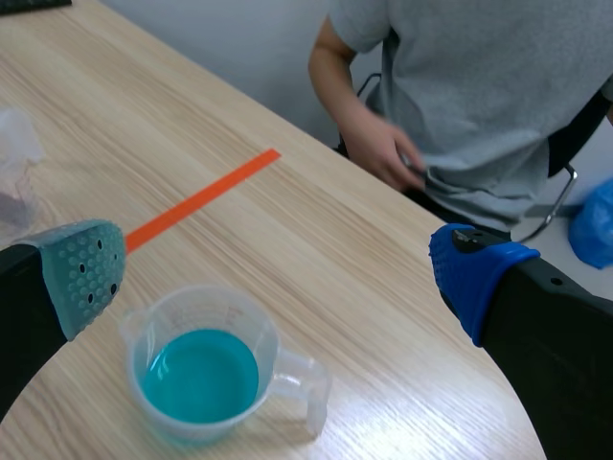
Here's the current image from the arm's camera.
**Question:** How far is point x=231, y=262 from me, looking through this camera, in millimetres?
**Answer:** Somewhere near 378mm.

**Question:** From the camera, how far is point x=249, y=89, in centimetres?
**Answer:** 97.6cm.

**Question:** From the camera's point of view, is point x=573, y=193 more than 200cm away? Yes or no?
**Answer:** No

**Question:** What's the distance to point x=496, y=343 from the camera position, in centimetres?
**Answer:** Approximately 8.8cm.

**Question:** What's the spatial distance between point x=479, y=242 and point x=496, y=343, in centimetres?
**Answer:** My estimate is 2.4cm.

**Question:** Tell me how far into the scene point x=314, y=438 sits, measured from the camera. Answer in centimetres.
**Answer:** Looks like 28.9cm.

